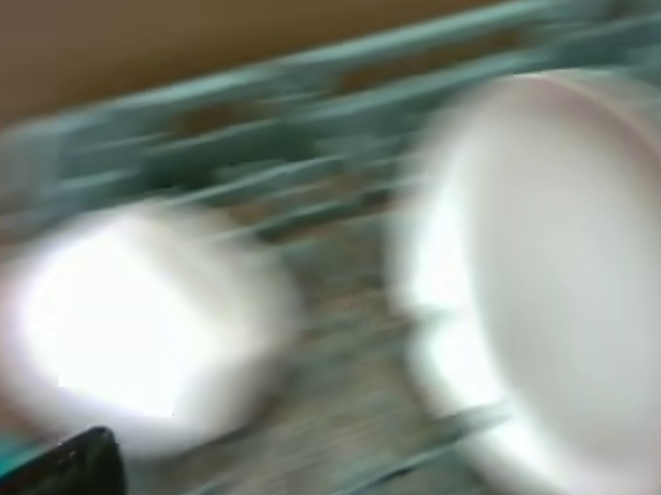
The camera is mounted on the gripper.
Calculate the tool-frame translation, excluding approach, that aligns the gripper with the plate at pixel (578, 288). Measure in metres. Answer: Right by 0.084 metres; down by 0.057 metres
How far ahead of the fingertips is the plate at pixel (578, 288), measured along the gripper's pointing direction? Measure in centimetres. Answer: 16.5 centimetres
